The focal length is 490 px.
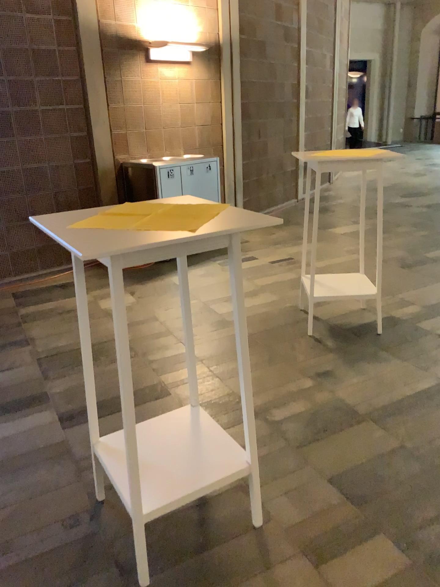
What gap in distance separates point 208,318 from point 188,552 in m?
2.14

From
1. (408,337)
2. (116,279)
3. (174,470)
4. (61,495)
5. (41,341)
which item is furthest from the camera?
(41,341)

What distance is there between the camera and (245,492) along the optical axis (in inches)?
79.9

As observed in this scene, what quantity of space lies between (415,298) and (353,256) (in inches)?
39.5

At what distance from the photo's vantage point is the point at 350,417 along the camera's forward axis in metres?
2.47

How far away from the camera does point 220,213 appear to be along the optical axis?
5.04 ft

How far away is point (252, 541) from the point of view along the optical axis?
1.79 meters

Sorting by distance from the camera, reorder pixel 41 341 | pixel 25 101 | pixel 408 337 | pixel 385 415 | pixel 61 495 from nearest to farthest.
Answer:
pixel 61 495 < pixel 385 415 < pixel 408 337 < pixel 41 341 < pixel 25 101

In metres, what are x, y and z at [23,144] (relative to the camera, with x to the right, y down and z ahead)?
(-1.83, -1.36, 4.51)

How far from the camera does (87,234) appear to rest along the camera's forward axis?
1.32m

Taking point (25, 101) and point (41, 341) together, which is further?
point (25, 101)

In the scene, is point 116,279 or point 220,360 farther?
point 220,360

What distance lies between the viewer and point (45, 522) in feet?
6.28

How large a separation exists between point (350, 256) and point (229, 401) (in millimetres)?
2631

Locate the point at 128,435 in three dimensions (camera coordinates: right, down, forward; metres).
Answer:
(-0.27, 0.42, 1.43)

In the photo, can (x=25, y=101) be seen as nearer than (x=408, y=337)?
No

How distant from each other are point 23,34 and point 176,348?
327 cm

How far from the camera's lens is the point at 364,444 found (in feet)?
7.45

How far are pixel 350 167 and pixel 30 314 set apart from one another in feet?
8.97

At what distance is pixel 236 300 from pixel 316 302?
2034 mm

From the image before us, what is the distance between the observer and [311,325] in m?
3.44

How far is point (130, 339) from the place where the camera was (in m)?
3.47

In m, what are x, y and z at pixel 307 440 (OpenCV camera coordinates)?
(0.41, 0.71, 2.32)
